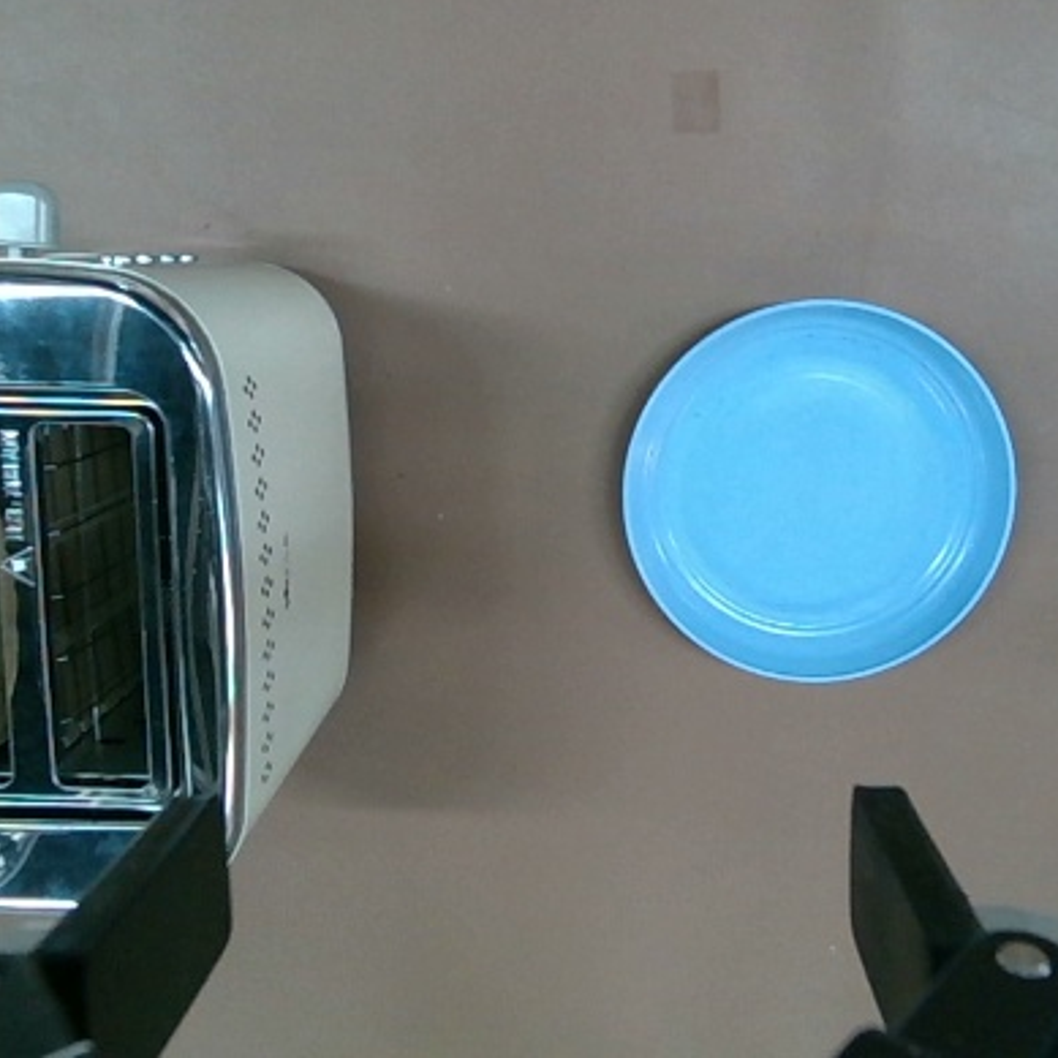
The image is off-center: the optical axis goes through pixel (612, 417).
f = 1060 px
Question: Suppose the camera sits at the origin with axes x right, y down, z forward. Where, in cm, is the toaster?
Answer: (-16.3, -0.6, 36.5)

